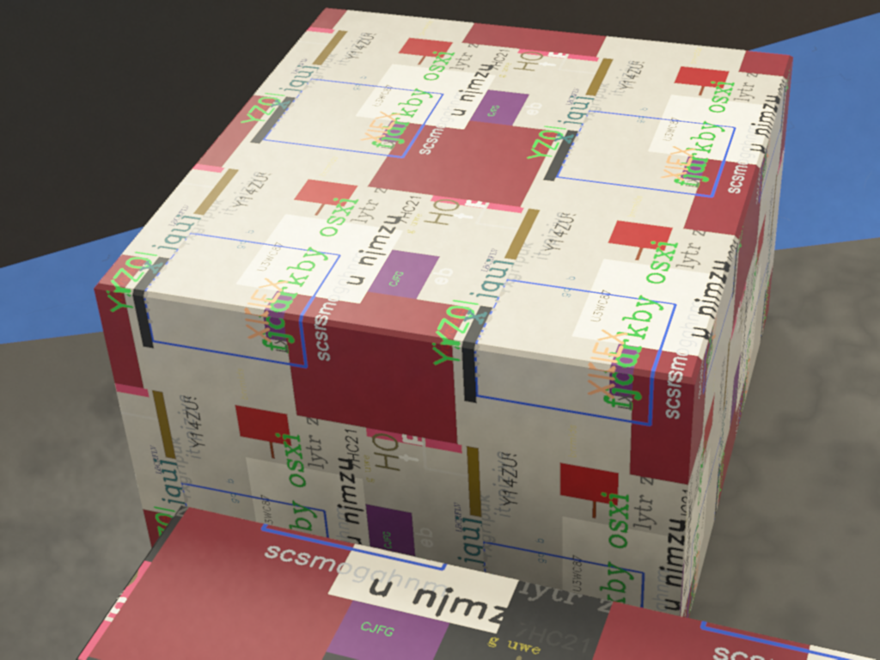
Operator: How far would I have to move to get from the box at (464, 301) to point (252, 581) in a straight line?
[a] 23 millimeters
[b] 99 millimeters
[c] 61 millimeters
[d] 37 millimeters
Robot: [c]
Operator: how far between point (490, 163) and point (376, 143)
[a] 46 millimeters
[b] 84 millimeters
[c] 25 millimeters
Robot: [c]
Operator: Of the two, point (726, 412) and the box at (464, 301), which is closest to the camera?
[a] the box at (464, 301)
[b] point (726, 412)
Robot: [a]
